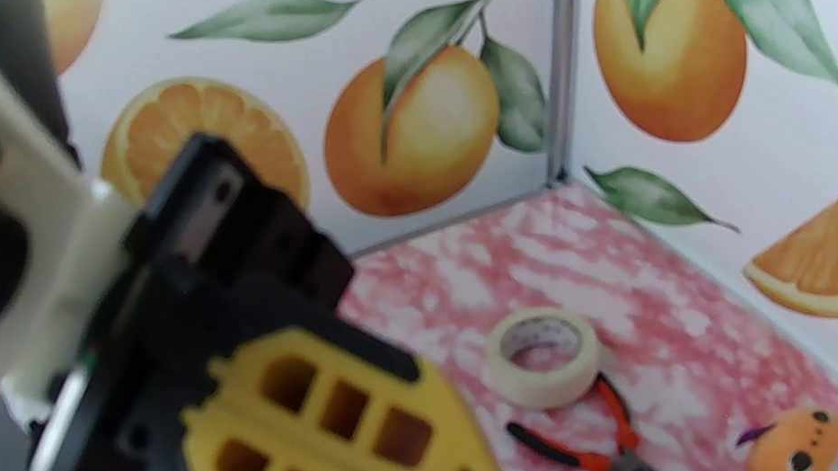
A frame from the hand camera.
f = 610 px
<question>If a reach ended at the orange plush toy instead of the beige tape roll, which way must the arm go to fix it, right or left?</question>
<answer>left</answer>
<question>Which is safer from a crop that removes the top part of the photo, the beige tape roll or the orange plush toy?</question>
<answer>the orange plush toy</answer>
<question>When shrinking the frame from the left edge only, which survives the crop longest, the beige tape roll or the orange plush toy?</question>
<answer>the orange plush toy</answer>
